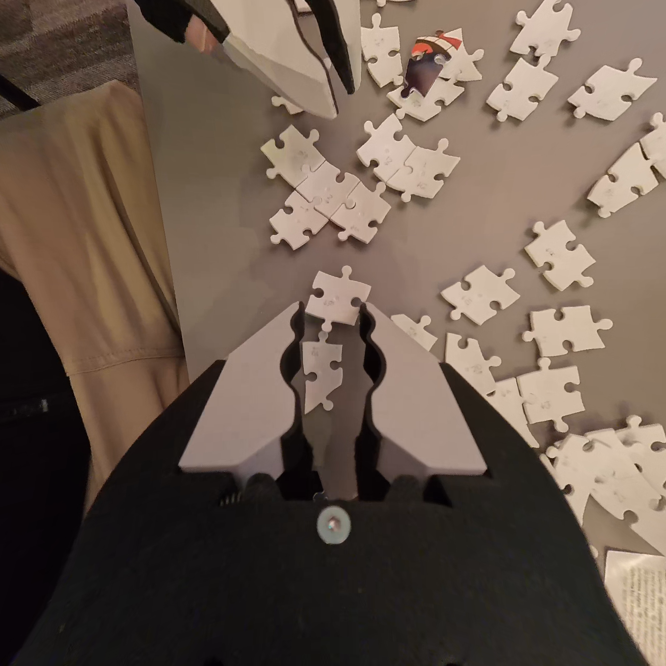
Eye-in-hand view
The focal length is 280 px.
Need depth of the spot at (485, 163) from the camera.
Approx. 6.3 inches
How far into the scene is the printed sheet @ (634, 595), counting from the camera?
Approx. 5.5 inches
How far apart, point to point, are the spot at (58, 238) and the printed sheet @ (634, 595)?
Approx. 15.4 inches
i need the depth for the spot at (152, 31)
Approx. 7.3 inches
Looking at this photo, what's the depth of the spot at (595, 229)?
Approx. 6.0 inches
